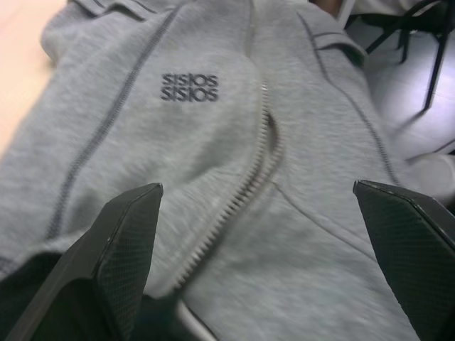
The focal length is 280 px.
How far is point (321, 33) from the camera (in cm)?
29.2
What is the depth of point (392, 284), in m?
0.081
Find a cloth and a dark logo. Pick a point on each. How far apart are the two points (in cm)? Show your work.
Cloth: pixel (234, 102), depth ≈ 20.1 cm
Dark logo: pixel (185, 87), depth ≈ 20.4 cm
Gap in the image plane ≈ 3.8 cm
Depth gap = 20.4 - 20.1 = 0.3 cm
Total distance = √(gap in the image plane² + depth gap²) = √(3.8² + 0.3²) = 3.8 cm
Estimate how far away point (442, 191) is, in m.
0.337
